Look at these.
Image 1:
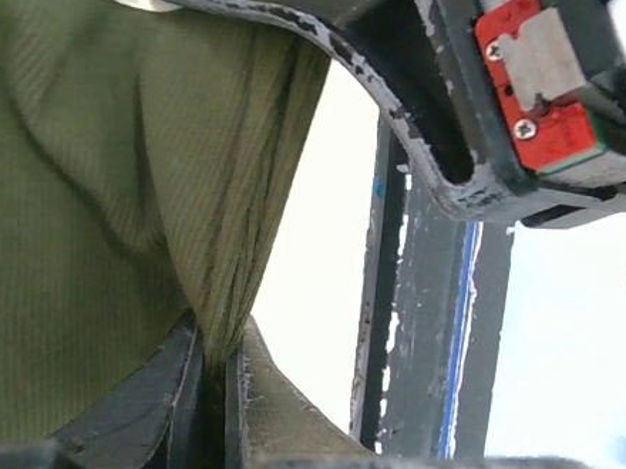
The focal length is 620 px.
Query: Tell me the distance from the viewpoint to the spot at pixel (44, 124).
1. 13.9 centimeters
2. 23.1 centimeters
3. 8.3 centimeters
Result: 1.
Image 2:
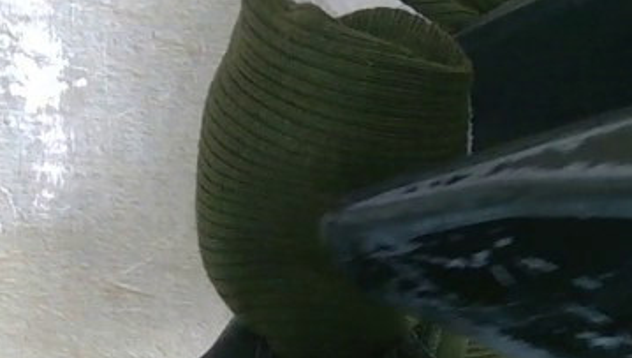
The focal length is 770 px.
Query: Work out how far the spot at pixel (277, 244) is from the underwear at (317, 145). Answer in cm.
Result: 1.6 centimeters
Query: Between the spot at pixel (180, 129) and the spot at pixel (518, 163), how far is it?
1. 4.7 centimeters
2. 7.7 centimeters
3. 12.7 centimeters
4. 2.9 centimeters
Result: 2.
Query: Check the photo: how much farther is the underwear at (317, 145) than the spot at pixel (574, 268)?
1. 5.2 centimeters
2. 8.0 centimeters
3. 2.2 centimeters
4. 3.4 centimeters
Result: 3.
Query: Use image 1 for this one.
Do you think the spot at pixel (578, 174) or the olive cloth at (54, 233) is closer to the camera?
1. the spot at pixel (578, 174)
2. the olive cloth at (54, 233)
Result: 1.
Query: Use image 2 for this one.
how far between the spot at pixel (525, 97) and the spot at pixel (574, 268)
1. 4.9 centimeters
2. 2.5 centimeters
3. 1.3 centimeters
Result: 1.
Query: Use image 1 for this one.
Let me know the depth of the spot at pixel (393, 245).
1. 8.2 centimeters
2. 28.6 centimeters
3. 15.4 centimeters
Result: 2.
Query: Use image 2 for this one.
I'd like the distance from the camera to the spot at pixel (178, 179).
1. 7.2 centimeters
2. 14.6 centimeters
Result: 2.
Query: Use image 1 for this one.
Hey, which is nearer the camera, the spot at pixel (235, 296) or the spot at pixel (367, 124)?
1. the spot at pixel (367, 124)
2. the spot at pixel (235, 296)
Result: 2.
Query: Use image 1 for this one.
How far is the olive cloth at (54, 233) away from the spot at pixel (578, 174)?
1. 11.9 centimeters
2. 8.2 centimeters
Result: 1.
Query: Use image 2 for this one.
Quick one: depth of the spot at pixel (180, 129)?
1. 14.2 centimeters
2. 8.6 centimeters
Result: 1.
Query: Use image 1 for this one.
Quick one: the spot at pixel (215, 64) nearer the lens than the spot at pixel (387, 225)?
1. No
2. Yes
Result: 2.
